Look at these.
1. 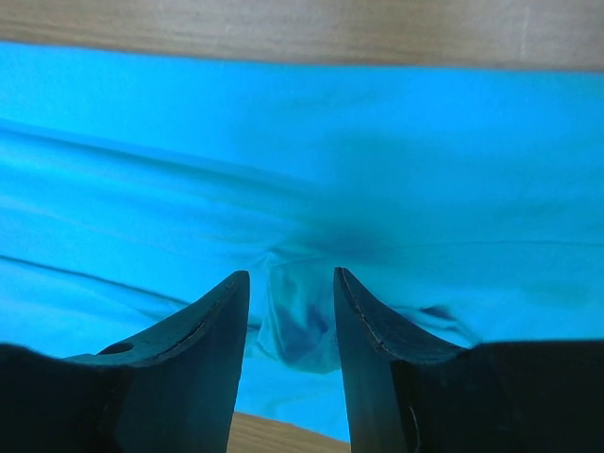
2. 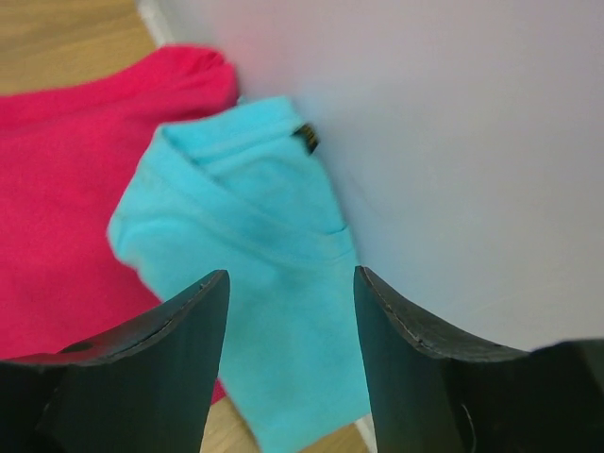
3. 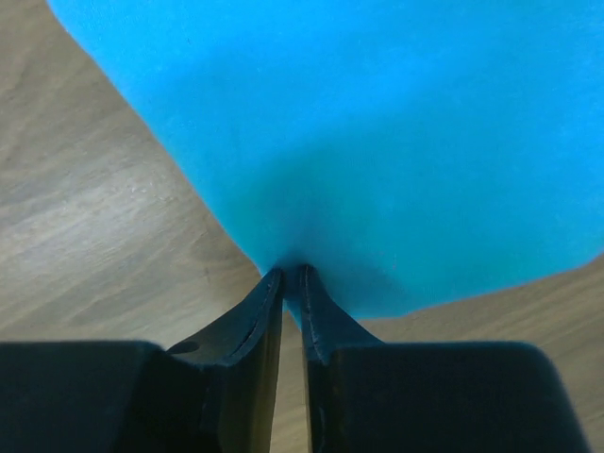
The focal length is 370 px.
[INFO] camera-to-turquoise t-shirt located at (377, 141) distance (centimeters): 13.4
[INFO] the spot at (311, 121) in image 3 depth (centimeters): 13.1
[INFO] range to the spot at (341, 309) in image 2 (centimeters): 24.8
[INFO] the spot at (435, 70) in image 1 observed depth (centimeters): 14.1
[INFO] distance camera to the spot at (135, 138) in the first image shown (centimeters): 18.7
